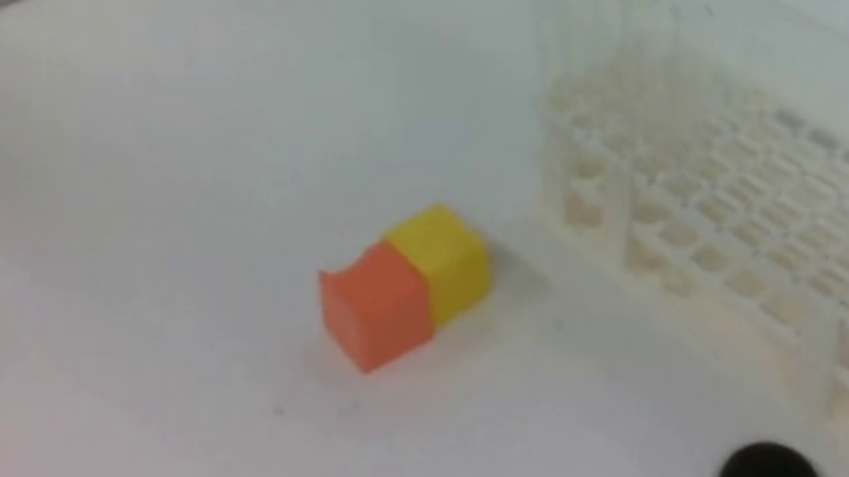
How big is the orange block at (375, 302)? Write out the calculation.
True span ≈ 4.5 cm
Edges: (355, 264), (402, 353)
Apparent span = √((402 − 355)² + (353 − 264)²) = 101 px
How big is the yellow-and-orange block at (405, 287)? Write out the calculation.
True span ≈ 7.9 cm
Edges: (330, 334), (482, 240)
Apparent span = √((482 − 330)² + (334 − 240)²) = 179 px
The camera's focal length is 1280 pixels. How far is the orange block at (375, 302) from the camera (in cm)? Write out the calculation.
Depth = focal length × true span ÷ apparent span = 1280 × 4.5 ÷ 101 = 57.0 cm
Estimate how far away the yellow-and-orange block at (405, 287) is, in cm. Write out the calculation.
Depth = focal length × true span ÷ apparent span = 1280 × 7.9 ÷ 179 = 56.5 cm
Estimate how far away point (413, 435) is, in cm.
54.1
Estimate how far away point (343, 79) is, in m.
0.746
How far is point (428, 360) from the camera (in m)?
0.573
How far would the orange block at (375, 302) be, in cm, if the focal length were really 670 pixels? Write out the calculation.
Depth = focal length × true span ÷ apparent span = 670 × 4.5 ÷ 101 = 29.9 cm
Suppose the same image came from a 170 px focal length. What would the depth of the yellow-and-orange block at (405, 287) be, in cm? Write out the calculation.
Depth = focal length × true span ÷ apparent span = 170 × 7.9 ÷ 179 = 7.5 cm
